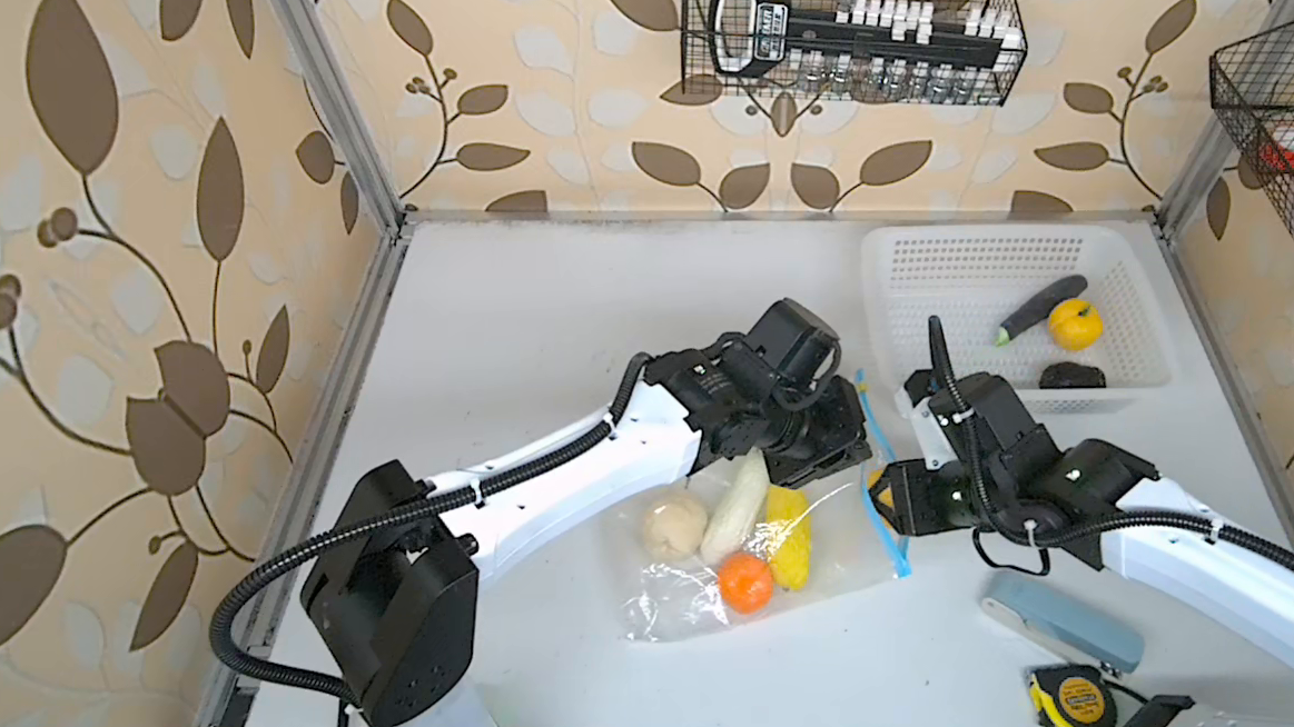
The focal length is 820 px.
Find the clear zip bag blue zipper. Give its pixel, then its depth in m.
(731, 547), 0.878 m
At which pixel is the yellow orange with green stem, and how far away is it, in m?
(1076, 325), 1.025 m
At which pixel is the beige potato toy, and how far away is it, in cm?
(675, 528), 87.1 cm
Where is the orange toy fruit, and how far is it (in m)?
(747, 580), 0.836 m
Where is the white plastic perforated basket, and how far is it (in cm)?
(1007, 302), 112.0 cm
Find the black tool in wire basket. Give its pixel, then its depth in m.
(758, 26), 0.855 m
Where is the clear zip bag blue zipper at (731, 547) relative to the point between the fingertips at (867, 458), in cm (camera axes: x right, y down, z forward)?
-13.2, 11.1, 8.1
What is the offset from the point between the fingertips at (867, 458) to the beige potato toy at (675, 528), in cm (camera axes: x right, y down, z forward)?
-19.1, 8.9, 7.5
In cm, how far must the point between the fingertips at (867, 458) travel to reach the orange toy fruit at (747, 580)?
18.0
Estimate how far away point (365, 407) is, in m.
1.031
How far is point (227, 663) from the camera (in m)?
0.437
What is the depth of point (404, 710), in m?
0.465
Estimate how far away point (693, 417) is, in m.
0.568
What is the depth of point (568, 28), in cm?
101.9
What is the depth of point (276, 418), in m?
0.980
